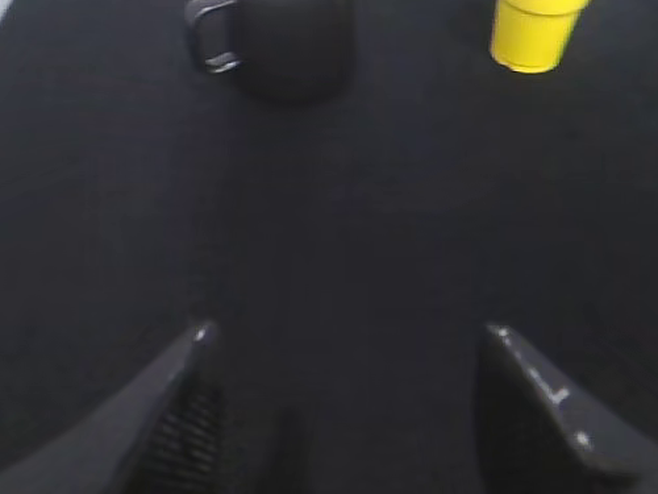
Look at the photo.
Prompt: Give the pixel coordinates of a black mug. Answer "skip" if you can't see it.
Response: x=279, y=1

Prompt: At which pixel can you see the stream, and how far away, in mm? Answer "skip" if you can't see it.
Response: skip

